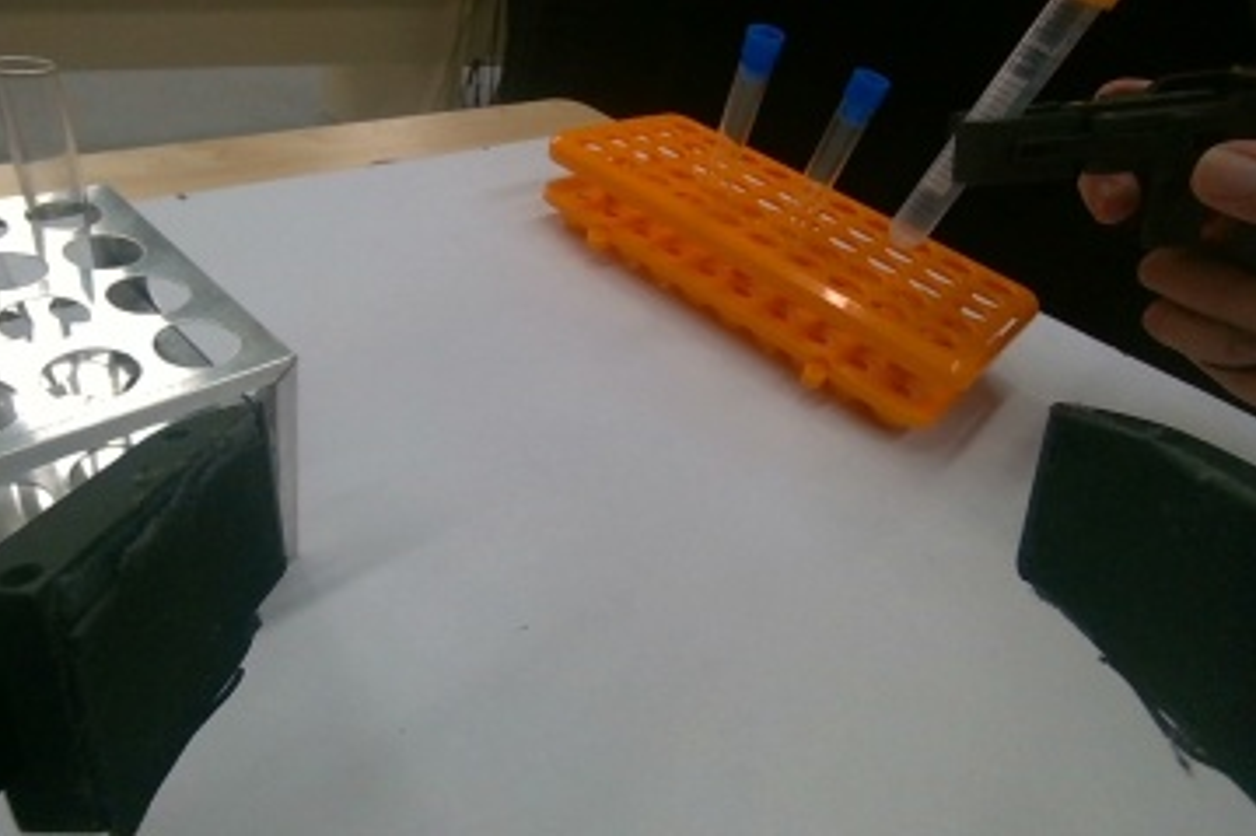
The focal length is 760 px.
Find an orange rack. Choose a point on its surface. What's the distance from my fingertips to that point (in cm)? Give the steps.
Where the fingertips would meet: pixel (637, 429), depth ≈ 11.2 cm
Orange rack: pixel (893, 320), depth ≈ 33.2 cm
Forward = object depth − fingertip depth = 33.2 − 11.2 = 22.0 cm
Right of the fingertips ≈ 13.2 cm
Down from the fingertips ≈ -4.4 cm
Straight-line distance = √(forward² + right² + down²) = √(22.0² + 13.2² + (-4.4)²) = 26.0 cm
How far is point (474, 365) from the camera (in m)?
0.32
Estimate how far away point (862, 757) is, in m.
0.22
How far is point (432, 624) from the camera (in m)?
0.22
